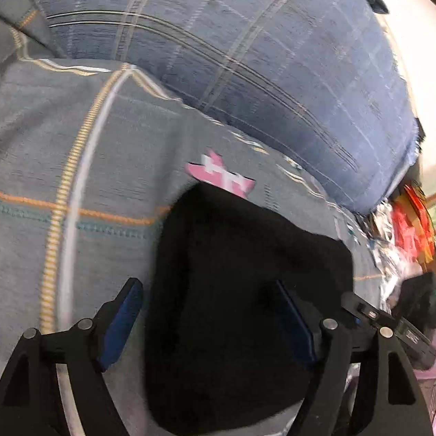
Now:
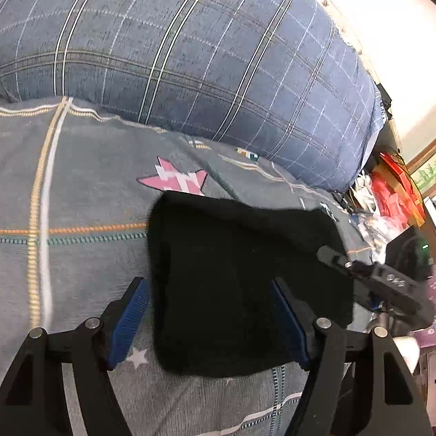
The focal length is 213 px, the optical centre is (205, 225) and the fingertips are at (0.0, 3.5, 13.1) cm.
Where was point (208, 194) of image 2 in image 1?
[252, 200]
